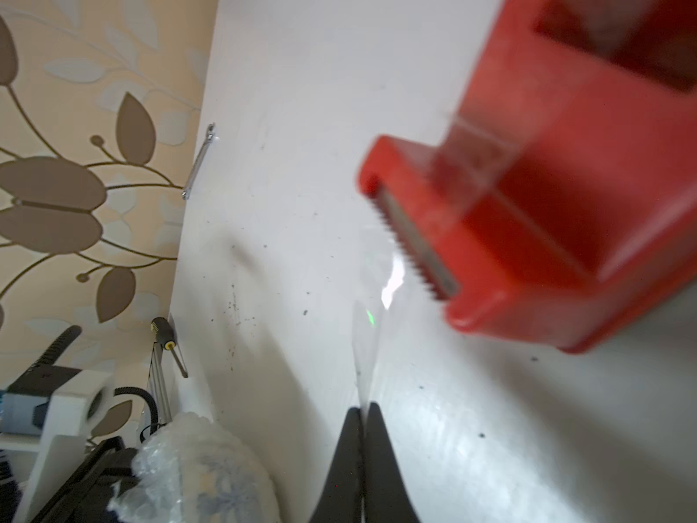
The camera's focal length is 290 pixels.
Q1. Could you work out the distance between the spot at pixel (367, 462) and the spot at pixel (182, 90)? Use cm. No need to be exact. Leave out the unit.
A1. 67

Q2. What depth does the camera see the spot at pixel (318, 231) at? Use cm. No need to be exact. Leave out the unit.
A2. 19

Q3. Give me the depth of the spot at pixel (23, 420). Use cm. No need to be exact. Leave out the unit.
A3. 19

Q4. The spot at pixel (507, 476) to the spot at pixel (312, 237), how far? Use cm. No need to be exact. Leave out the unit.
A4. 15

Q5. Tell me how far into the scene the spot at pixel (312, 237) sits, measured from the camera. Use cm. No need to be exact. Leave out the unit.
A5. 20

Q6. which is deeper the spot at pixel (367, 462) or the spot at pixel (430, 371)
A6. spot at pixel (430, 371)

